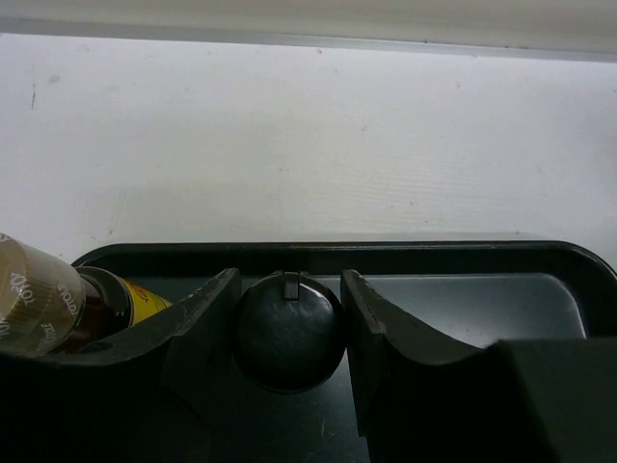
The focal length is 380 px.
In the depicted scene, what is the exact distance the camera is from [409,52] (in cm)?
31.7

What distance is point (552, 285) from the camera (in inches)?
9.78

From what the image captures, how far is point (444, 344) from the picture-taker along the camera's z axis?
7.3 cm

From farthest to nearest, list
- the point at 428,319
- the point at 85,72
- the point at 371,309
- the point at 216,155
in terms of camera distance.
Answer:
the point at 85,72, the point at 216,155, the point at 428,319, the point at 371,309

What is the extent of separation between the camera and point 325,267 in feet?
0.783

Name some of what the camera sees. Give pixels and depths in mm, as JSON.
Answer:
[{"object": "dark-capped jar", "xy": [290, 333], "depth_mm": 121}]

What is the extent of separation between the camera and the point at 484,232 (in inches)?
10.26

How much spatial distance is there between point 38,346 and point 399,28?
0.356 metres

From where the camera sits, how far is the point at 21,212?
25.2 cm

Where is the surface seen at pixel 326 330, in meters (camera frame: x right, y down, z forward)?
(0.008, 0.030, 0.122)

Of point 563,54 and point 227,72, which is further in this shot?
point 563,54

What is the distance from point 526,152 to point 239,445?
286 millimetres

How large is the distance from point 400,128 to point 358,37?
101 millimetres

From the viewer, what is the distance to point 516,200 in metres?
0.271

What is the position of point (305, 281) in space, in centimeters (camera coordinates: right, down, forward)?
(0.1, 1.5, 12.9)

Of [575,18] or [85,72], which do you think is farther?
[575,18]

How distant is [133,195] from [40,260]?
0.587ft

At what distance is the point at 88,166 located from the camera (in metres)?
0.267
